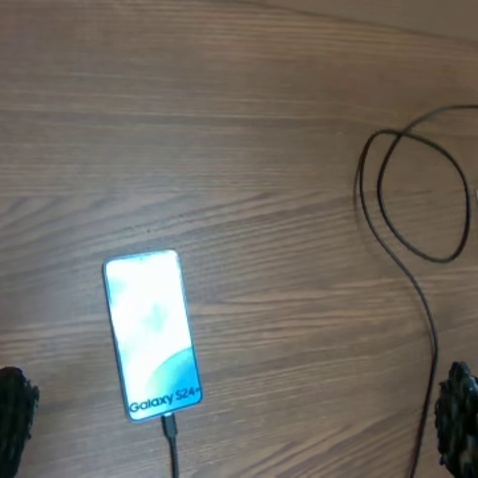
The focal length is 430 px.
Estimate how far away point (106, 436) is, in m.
0.403
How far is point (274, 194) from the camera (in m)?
0.521
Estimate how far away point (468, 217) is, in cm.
64.3
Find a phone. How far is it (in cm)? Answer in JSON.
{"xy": [144, 284], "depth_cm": 43.2}
